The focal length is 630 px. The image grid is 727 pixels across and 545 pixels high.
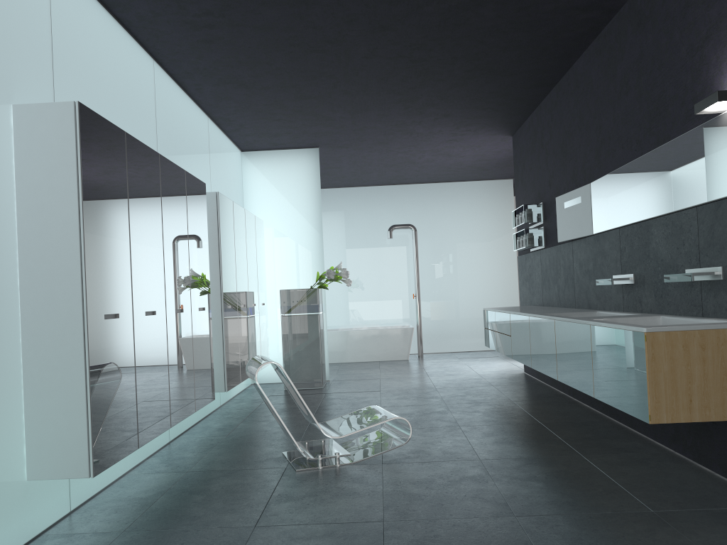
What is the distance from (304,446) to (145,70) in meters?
3.81

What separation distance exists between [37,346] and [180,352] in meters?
1.74

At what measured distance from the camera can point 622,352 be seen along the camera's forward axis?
4.00 metres

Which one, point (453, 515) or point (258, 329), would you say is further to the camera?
point (258, 329)

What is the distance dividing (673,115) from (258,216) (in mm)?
6794

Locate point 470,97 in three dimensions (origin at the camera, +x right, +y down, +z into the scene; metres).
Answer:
(1.35, -2.39, 7.96)

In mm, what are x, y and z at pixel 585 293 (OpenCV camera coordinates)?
(2415, 79, 6852)

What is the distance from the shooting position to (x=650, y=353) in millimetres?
3640

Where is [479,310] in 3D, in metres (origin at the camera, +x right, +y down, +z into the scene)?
(2.56, 0.54, 13.90)

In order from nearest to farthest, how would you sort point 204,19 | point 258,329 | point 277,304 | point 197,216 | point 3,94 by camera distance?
point 3,94
point 204,19
point 197,216
point 258,329
point 277,304

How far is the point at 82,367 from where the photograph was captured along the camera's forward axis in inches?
145

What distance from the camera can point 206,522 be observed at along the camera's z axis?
386 cm

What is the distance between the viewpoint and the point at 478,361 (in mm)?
11928

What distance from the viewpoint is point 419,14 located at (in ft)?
18.1

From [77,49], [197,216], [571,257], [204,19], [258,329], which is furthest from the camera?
[258,329]

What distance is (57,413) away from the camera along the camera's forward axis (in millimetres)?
3680

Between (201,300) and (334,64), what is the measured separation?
2.82 metres

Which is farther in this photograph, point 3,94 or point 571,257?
point 571,257

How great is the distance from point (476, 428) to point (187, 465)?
8.88ft

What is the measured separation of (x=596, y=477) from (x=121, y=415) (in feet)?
10.7

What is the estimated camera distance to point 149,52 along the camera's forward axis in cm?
608

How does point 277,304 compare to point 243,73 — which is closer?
point 243,73

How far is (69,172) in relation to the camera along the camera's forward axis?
3.70 meters
